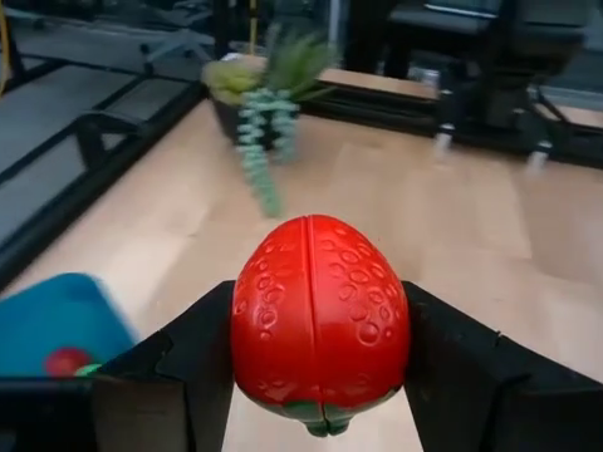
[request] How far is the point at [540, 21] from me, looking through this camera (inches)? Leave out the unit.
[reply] 15.5
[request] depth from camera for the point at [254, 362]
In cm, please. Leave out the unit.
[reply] 7.9
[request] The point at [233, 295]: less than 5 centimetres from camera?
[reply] no
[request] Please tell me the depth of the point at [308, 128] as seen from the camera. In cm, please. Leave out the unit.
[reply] 49.1
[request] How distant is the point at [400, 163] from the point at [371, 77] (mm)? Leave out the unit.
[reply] 222
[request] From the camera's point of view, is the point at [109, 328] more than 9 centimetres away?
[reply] yes
